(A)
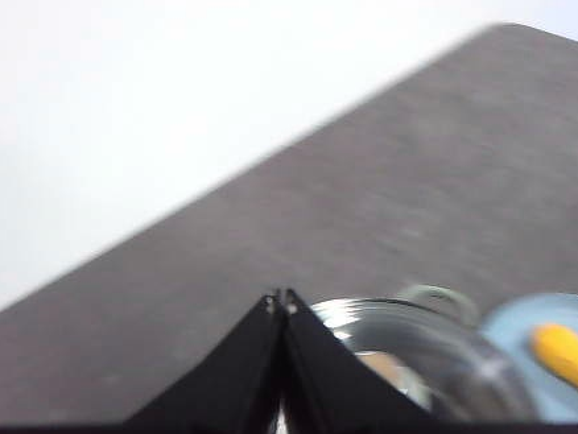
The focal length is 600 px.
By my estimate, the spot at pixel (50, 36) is 652 mm from the camera.
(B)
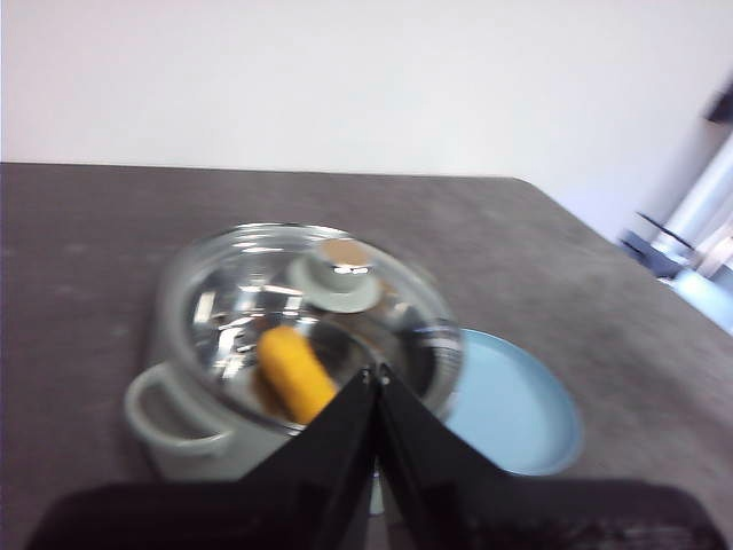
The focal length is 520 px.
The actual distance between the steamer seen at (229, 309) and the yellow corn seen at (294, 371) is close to 79 mm.
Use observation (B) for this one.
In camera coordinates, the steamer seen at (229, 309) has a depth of 456 mm.
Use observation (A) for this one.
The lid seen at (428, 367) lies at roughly 533 mm from the camera.
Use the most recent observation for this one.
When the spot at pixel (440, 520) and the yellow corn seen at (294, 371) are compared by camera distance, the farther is the yellow corn seen at (294, 371).
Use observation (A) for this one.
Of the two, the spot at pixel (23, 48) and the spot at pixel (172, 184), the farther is the spot at pixel (172, 184).
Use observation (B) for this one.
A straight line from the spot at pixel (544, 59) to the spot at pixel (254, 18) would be 595 mm long.
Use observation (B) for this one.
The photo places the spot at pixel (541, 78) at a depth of 1067 mm.
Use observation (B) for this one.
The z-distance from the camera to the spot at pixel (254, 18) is 724 mm.
